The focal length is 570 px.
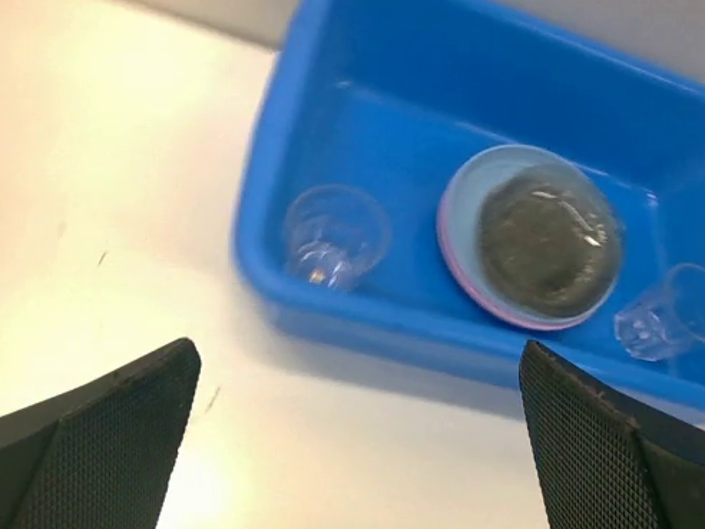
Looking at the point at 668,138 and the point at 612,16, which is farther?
the point at 668,138

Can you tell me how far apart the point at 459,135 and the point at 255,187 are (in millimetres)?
342

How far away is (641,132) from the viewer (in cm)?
62.8

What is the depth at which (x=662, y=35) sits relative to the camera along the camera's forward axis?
1.855 ft

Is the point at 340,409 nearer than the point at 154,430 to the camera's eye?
No

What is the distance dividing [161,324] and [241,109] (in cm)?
24.8

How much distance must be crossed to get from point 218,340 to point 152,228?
12.0cm

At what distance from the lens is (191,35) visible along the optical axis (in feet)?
2.049

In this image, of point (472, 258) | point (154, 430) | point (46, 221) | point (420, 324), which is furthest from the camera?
point (472, 258)

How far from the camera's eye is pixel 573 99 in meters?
0.609

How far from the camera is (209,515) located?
419 millimetres

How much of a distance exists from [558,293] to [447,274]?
0.113 m

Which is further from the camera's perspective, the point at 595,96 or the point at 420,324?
the point at 595,96

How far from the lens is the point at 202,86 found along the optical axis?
598 mm

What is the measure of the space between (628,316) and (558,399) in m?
0.535

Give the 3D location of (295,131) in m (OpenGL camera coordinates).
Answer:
(-0.043, 0.103, -0.441)

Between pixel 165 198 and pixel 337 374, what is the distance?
227 mm

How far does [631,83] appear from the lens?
1.905 feet

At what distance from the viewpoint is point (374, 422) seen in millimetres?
483

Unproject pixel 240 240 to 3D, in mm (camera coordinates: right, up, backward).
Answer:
(-73, 16, -369)

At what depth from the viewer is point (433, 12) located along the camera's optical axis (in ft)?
1.825

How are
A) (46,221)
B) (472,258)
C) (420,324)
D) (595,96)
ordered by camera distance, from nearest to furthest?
(420,324) → (46,221) → (472,258) → (595,96)

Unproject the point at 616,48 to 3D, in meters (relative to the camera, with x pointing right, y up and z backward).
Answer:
(0.279, 0.229, -0.588)
